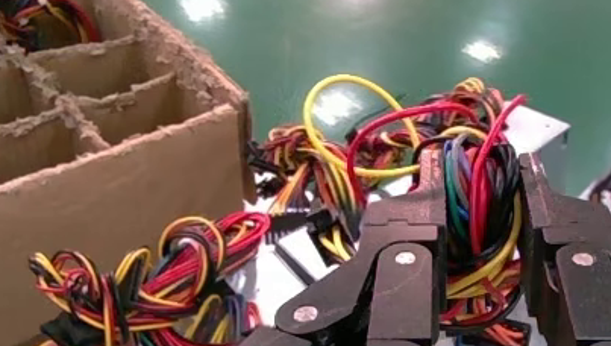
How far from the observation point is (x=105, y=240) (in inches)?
19.88

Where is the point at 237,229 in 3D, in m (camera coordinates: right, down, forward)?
(-0.036, 0.032, 0.382)

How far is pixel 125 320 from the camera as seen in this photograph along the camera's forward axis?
1.019 feet

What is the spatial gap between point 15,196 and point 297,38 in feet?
7.225

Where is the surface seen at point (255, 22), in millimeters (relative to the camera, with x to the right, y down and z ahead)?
(-181, -584, 2642)

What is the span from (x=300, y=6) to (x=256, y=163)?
2.370m

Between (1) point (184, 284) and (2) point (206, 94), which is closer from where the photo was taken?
(1) point (184, 284)

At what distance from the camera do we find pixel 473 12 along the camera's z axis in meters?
2.886

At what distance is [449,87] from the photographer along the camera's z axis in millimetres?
2456

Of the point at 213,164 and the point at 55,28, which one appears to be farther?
the point at 55,28

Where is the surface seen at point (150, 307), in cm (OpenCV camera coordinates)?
(-6.8, 6.1, 32.1)

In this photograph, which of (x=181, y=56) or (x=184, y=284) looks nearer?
(x=184, y=284)

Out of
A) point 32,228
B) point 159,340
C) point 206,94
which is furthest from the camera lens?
point 206,94

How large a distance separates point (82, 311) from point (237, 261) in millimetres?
88

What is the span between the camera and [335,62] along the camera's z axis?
2.493m

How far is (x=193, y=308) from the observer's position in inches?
13.36

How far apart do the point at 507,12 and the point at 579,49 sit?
38.1 centimetres

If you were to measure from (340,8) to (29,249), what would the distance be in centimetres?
244.9

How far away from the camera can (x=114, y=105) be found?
0.559 metres

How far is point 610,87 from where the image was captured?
8.381ft

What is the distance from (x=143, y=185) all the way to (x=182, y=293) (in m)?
0.176

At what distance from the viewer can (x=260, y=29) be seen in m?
2.599

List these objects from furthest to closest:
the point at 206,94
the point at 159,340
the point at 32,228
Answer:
the point at 206,94, the point at 32,228, the point at 159,340
